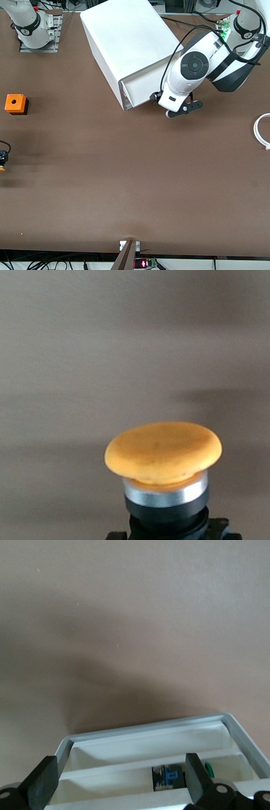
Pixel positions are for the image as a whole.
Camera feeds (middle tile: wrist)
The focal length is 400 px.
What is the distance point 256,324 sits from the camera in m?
0.194

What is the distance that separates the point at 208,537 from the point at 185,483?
2.8cm

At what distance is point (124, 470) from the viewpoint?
133 mm

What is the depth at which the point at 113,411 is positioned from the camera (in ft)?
0.733

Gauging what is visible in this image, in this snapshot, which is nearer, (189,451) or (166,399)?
(189,451)

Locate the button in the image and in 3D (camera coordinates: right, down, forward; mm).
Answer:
(162, 453), at (9, 16, 133)

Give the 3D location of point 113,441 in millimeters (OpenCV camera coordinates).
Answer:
(-7, 13, 145)

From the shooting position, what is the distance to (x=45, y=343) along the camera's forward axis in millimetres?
217

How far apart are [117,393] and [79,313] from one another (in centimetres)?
4.5

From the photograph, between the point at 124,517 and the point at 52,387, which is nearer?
the point at 52,387

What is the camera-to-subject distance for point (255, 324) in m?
0.194

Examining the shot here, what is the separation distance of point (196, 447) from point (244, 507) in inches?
4.53

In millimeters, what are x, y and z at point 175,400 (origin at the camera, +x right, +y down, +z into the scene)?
(22, -2, 215)

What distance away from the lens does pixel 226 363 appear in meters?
0.203

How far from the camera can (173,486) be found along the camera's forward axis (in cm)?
13.2

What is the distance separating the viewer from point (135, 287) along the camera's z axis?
0.199 metres

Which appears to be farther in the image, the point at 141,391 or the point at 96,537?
the point at 96,537
